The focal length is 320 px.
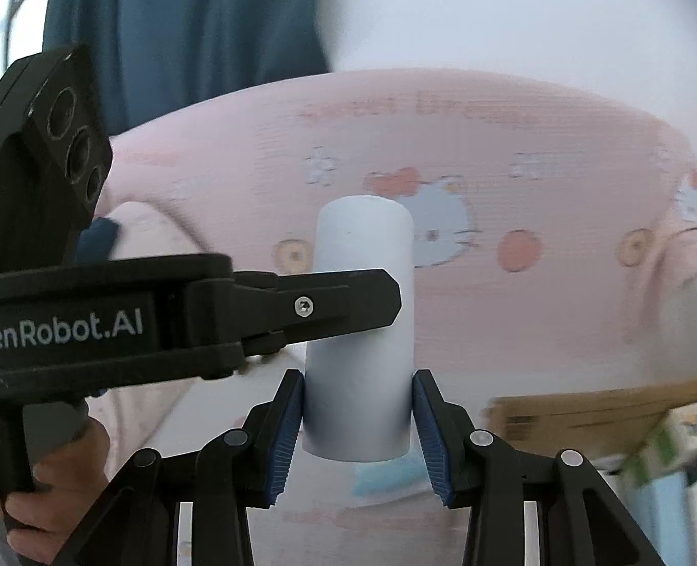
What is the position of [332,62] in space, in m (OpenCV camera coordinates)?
(-0.029, -0.391, 0.463)

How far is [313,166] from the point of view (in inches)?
18.58

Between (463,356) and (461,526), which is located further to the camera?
(463,356)

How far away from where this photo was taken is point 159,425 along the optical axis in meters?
0.389

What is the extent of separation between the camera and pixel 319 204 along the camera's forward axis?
491 mm

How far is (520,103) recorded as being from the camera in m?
0.354

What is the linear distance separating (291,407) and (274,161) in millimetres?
462

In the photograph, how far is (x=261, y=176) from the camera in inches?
19.38

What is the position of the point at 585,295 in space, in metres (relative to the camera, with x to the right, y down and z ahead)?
(0.389, 0.018, 0.416)

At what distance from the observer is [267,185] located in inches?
19.53

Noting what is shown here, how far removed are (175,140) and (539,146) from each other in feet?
2.075

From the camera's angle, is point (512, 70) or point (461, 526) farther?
point (512, 70)

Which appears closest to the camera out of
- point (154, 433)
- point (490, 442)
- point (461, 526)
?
point (490, 442)

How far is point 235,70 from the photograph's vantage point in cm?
46.2

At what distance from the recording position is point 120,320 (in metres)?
0.046

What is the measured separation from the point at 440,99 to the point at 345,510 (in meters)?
0.547

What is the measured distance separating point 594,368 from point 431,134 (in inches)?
18.29
